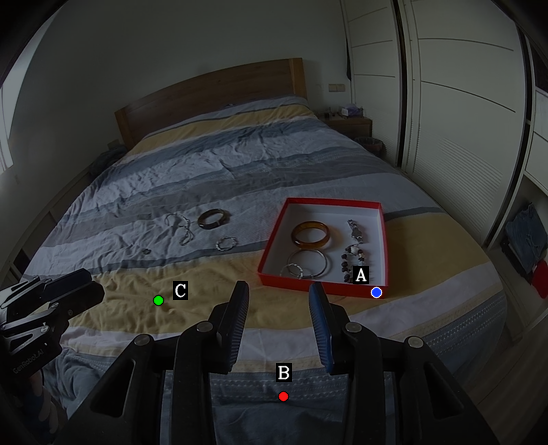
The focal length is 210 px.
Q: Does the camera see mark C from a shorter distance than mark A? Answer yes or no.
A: no
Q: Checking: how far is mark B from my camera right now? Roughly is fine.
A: approximately 20 cm
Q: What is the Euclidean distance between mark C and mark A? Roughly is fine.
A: approximately 38 cm
